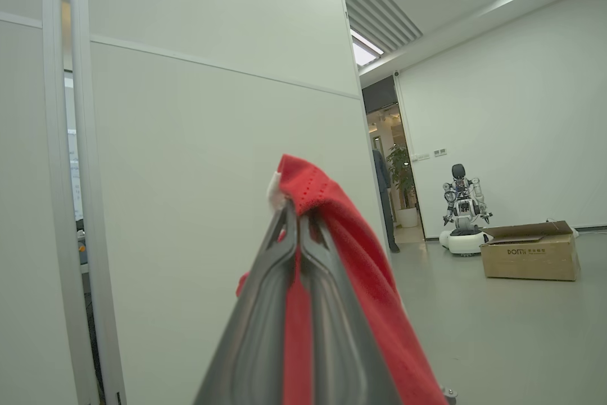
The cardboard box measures 44 cm across.
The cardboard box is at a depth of 208 cm.
